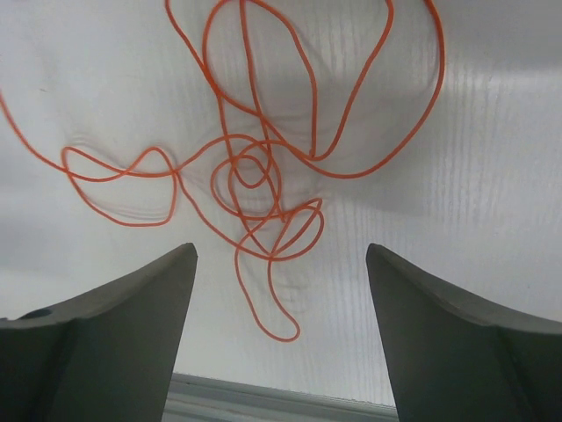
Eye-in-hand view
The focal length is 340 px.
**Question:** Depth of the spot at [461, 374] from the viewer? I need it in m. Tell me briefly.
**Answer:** Roughly 0.07 m.

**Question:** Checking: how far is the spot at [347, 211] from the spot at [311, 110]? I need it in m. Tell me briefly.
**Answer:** Around 0.05 m, point to point.

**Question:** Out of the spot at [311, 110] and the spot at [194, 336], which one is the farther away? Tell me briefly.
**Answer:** The spot at [194, 336] is deeper.

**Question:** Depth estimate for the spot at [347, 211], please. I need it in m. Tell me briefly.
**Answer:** About 0.18 m from the camera.

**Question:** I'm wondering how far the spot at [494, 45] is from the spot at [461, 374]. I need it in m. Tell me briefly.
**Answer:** Looks like 0.12 m.

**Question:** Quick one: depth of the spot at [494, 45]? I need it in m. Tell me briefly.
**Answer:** Roughly 0.13 m.

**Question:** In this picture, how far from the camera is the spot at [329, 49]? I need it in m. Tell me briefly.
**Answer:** Roughly 0.15 m.

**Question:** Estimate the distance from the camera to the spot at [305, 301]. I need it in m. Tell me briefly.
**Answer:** Looks like 0.21 m.

